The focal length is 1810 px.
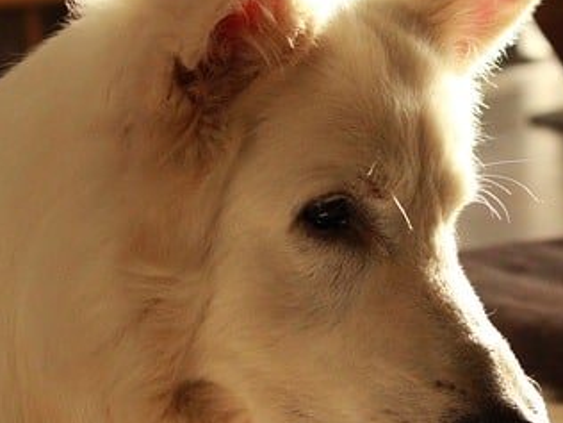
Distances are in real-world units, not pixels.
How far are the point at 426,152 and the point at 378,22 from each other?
0.16m

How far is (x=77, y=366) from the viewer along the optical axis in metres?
1.64

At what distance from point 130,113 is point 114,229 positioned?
104mm

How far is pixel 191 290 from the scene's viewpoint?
65.3 inches

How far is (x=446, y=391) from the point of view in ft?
5.25

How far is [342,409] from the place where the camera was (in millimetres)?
1637

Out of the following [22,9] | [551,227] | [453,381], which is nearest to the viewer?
[453,381]

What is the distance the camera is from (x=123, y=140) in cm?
162

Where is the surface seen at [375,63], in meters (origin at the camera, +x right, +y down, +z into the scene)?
(0.09, -0.14, 1.71)

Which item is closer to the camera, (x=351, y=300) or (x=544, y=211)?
(x=351, y=300)

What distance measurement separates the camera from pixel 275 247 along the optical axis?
5.43 ft

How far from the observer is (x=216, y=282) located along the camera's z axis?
5.46 ft

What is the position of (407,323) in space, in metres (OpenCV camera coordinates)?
(0.11, 0.10, 1.64)

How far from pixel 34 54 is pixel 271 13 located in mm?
255

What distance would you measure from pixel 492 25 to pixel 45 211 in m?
0.56

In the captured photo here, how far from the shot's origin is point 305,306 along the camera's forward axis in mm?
1650

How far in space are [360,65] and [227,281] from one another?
0.24m

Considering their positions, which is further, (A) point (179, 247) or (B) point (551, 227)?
(B) point (551, 227)

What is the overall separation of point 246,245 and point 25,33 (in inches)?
313

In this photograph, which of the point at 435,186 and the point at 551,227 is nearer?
the point at 435,186

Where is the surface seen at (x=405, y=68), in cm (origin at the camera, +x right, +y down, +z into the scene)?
(12, -14, 173)

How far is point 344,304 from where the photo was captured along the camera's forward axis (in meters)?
1.65

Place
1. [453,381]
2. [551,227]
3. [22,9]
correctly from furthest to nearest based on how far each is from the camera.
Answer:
[22,9], [551,227], [453,381]
